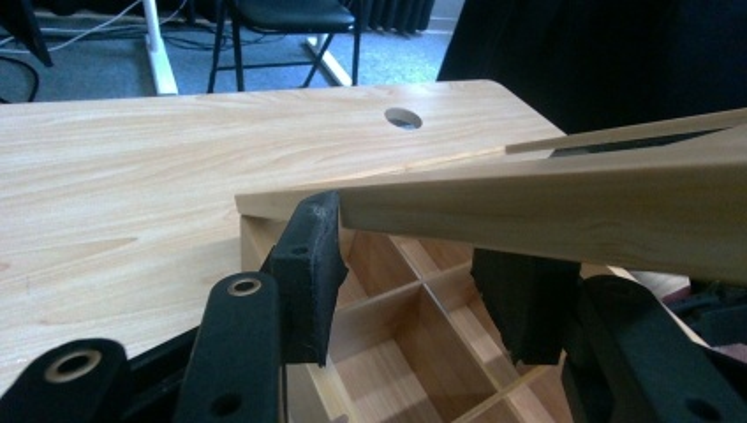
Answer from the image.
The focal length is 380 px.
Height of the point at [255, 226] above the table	7.2 cm
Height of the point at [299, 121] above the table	0.0 cm
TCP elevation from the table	16.4 cm
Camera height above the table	24.5 cm
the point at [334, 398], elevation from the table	7.4 cm
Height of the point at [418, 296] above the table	6.3 cm
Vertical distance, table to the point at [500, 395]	7.2 cm
